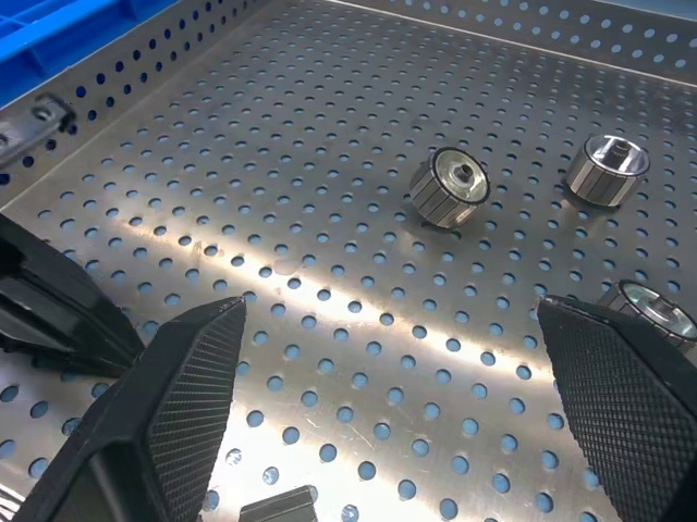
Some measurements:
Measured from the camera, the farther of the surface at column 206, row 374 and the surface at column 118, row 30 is the surface at column 118, row 30.
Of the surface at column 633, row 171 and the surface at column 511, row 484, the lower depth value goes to the surface at column 511, row 484.
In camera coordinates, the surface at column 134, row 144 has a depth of 26.4 cm.
